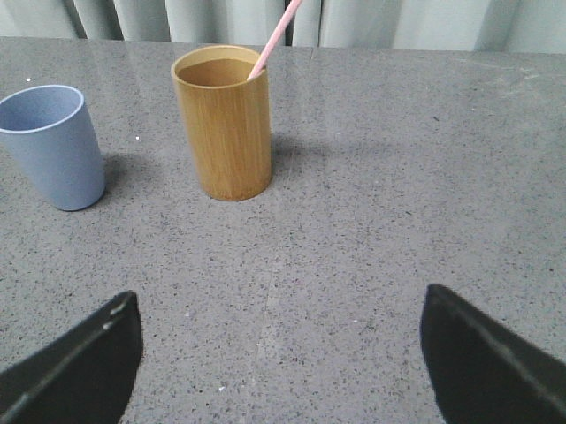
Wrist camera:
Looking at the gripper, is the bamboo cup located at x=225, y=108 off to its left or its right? left
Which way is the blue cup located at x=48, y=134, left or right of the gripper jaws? left
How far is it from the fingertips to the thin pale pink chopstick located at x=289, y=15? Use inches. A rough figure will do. 11 in
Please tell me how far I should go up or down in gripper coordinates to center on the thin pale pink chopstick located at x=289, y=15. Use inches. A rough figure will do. 3 in up
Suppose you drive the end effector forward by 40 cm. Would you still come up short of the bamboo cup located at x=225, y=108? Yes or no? no
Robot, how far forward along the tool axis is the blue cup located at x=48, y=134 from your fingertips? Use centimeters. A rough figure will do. 26 cm
